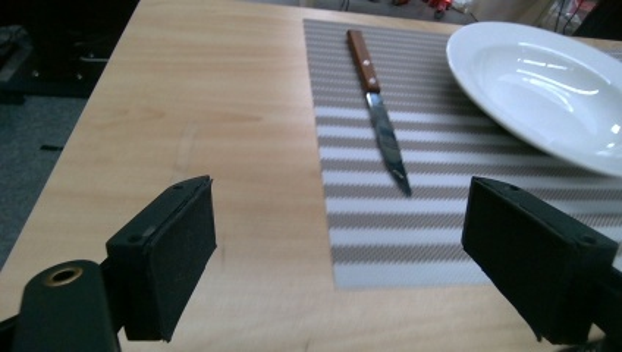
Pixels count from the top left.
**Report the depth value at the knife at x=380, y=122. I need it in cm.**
Approximately 26.2 centimeters.

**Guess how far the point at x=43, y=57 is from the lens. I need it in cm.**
Approximately 113.3 centimeters.

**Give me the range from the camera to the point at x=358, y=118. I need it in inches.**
Approximately 10.5 inches.

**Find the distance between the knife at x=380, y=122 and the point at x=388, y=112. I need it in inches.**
Approximately 0.8 inches.

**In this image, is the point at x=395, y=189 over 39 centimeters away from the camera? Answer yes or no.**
No.

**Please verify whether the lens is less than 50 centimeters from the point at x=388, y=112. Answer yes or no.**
Yes.

